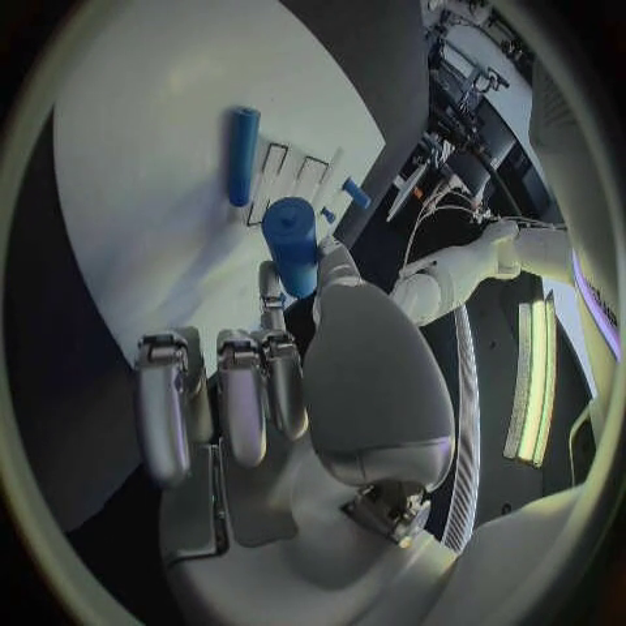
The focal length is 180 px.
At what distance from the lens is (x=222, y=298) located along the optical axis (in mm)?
183

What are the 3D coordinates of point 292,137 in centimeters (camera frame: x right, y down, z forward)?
(-1.3, -11.2, 11.4)

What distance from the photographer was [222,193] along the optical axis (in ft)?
0.34

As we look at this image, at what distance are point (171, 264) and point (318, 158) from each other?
0.517 ft

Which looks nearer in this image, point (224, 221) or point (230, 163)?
point (230, 163)

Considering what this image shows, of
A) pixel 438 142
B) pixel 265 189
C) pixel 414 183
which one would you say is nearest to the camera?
pixel 265 189

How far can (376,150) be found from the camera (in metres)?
0.24

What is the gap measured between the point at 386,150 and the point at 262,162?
319mm

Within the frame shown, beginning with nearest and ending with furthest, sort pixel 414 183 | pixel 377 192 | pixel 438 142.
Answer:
1. pixel 377 192
2. pixel 438 142
3. pixel 414 183

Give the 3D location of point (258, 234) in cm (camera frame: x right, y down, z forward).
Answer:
(-5.1, -6.4, 17.0)

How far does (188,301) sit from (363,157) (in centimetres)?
28.1

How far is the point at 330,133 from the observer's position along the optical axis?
0.460ft

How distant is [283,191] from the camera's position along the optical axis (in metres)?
0.13

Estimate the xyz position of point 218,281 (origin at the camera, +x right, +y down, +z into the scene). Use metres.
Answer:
(-0.089, -0.025, 0.160)

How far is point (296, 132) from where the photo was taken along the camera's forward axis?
4.43 inches

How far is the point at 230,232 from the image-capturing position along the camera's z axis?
13.4cm

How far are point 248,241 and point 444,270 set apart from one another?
14.68 inches

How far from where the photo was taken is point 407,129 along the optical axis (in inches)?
11.16

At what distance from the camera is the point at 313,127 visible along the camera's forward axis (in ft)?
0.39

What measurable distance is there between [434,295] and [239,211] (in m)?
0.35

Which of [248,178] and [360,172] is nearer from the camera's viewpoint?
[248,178]

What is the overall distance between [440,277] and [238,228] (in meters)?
0.38

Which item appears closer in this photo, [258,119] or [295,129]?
[258,119]
